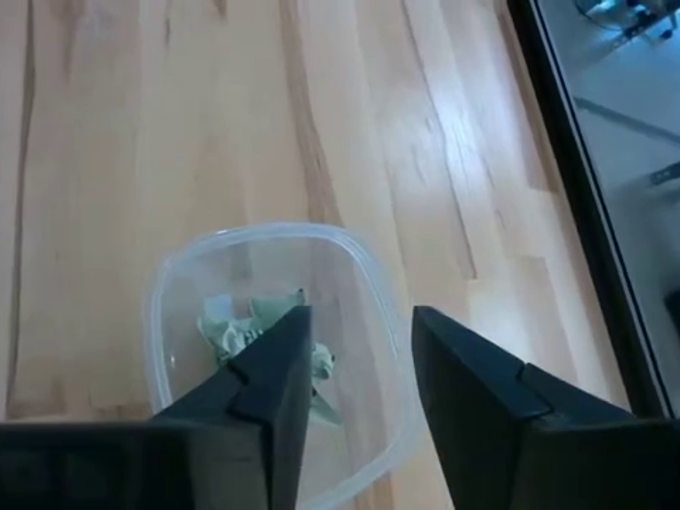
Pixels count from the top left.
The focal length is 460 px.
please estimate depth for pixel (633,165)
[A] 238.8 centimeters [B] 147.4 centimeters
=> A
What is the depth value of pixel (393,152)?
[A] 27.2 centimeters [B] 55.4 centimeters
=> A
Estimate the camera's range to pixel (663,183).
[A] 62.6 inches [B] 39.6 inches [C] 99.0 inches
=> C
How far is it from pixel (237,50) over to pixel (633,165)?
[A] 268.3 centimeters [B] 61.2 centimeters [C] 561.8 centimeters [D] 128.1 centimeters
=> A
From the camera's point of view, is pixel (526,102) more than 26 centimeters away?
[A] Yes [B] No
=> A
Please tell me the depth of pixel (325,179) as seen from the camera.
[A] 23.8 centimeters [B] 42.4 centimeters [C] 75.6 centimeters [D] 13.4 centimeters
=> A
